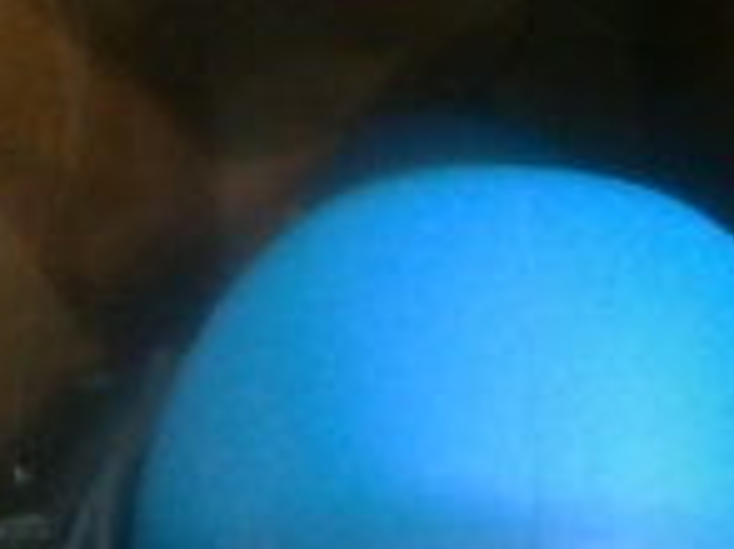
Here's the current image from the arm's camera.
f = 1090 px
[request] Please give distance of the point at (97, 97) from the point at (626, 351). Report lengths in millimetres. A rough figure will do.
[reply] 95
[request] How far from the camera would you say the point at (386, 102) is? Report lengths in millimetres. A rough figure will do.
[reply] 225
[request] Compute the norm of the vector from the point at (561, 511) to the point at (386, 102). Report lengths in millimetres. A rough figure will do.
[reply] 164
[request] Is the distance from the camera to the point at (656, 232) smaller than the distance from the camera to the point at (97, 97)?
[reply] yes
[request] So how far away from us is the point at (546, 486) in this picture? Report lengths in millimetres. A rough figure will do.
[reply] 70
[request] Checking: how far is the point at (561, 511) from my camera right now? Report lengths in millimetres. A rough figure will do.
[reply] 70
